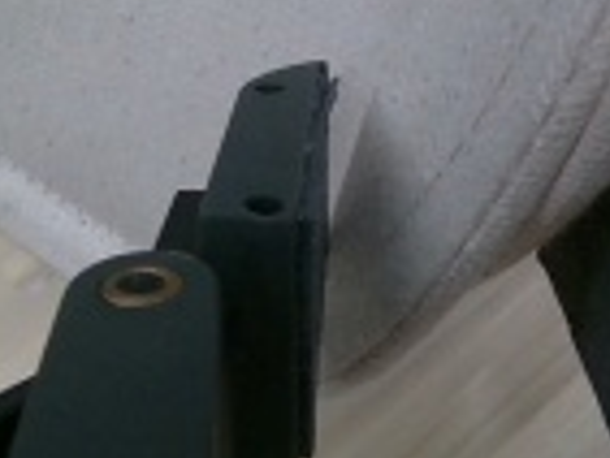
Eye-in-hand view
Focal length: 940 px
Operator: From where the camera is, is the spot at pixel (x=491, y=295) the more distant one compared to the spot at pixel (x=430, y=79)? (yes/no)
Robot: Yes
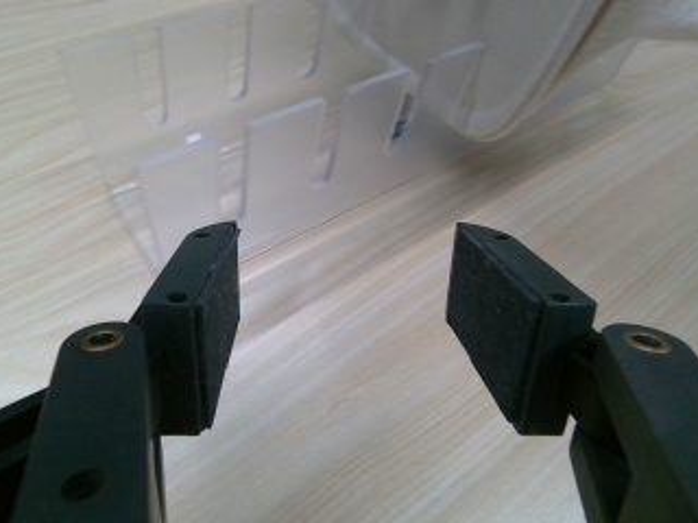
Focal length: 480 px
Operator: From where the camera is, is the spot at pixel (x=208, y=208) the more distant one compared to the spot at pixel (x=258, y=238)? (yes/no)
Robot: No
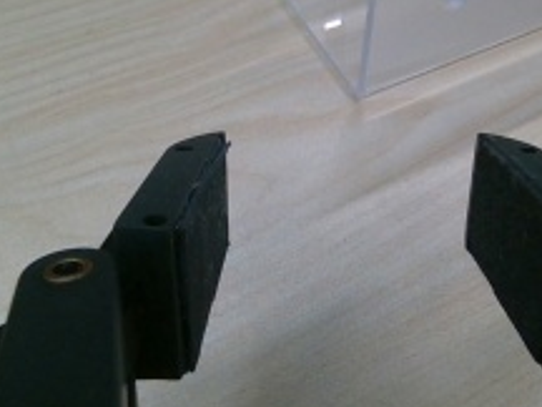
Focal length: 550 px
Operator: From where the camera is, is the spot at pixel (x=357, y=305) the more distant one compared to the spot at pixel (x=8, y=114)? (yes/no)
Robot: No
